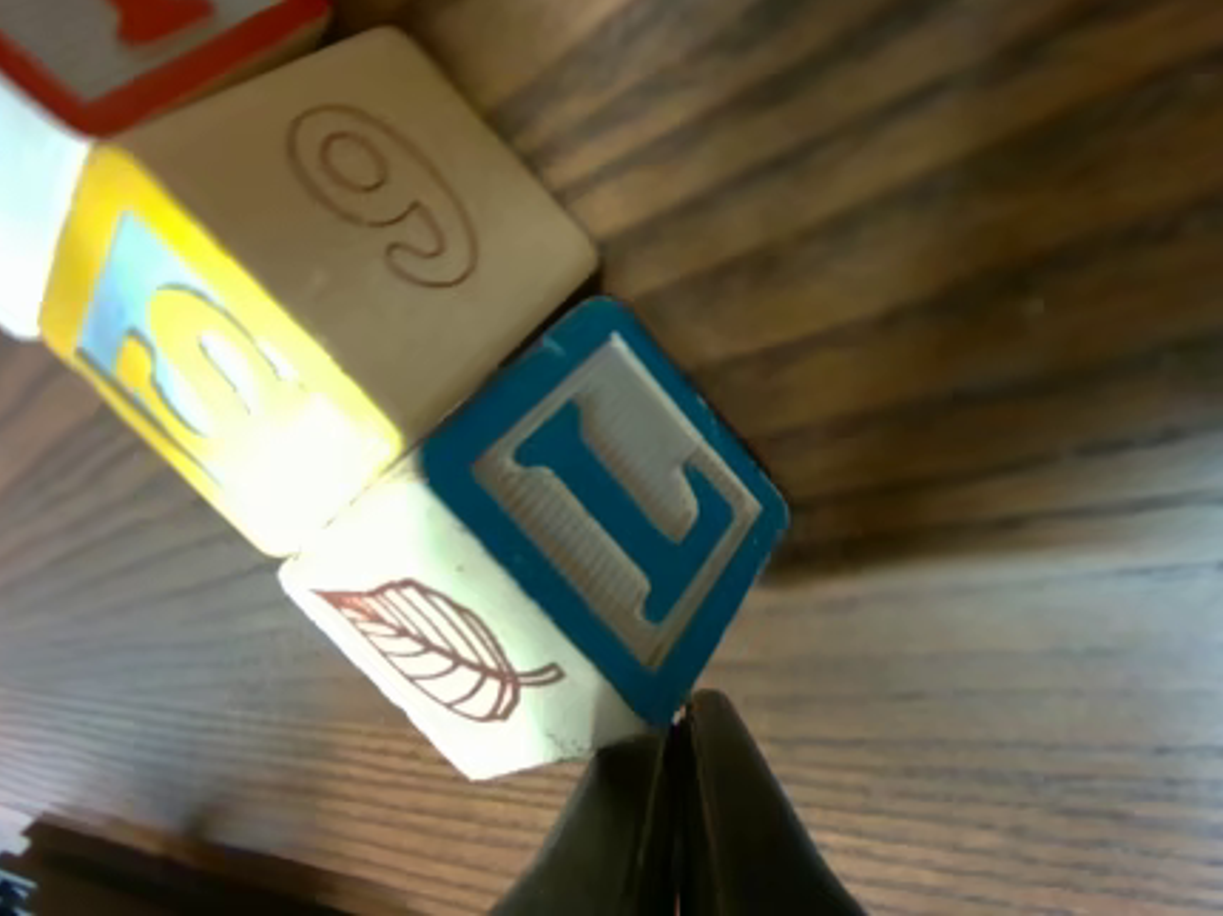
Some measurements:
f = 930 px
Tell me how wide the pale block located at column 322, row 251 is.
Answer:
4.1 cm
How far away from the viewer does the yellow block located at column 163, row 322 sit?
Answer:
7.2 cm
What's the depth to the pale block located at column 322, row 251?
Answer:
7.0 cm
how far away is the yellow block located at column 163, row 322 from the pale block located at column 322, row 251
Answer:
1.4 cm
